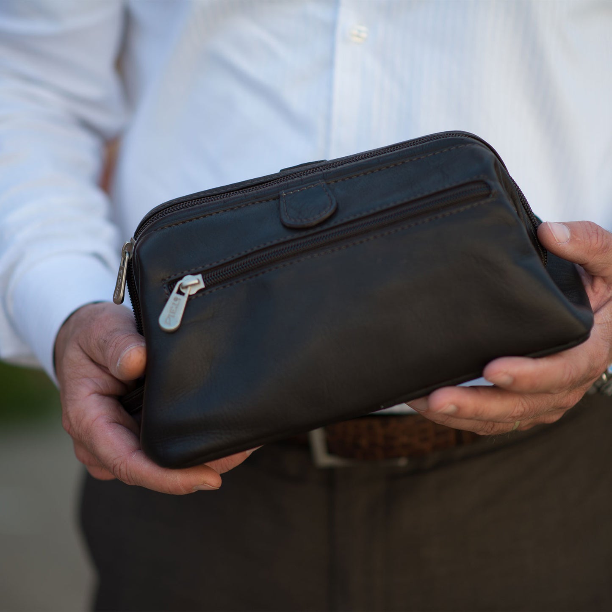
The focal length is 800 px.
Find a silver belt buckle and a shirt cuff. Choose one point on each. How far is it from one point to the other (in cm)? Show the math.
Silver belt buckle: at (342, 461), depth ≈ 50.5 cm
Shirt cuff: at (56, 298), depth ≈ 50.0 cm
Gap in the image plane ≈ 20.7 cm
Depth gap = 50.5 − 50.0 = 0.5 cm
Total distance = √(gap in the image plane² + depth gap²) = √(20.7² + 0.5²) = 20.7 cm
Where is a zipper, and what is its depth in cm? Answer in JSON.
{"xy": [309, 171], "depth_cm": 42.4}
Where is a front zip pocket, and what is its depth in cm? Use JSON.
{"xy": [313, 244], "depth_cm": 40.4}
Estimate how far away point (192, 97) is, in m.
0.518
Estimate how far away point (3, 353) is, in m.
0.567
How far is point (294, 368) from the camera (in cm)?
39.3
